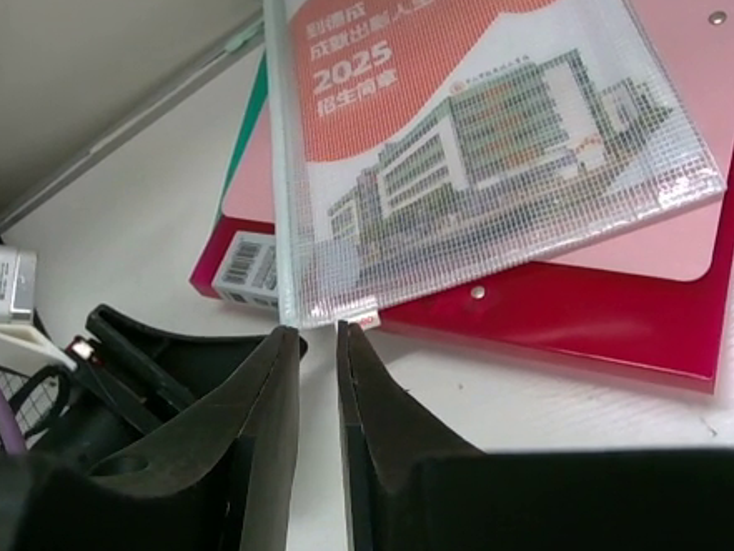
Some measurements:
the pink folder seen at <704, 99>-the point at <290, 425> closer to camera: The point at <290, 425>
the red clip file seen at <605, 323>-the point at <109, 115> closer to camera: The red clip file seen at <605, 323>
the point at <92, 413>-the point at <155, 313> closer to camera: The point at <92, 413>
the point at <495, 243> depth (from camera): 0.34 metres
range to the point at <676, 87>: 0.33 metres
